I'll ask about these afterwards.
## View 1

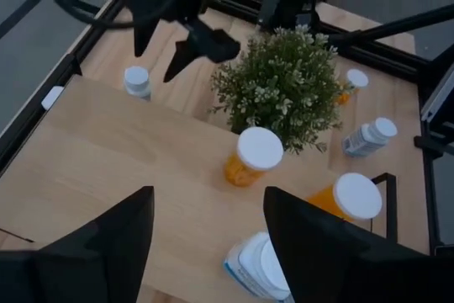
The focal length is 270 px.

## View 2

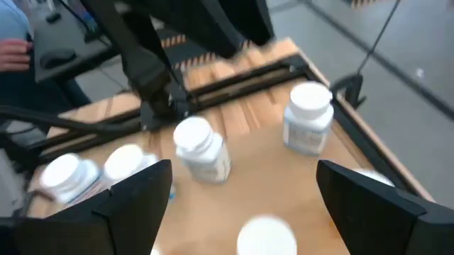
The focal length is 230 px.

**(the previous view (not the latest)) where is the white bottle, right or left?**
Right.

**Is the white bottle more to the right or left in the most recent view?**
Right.

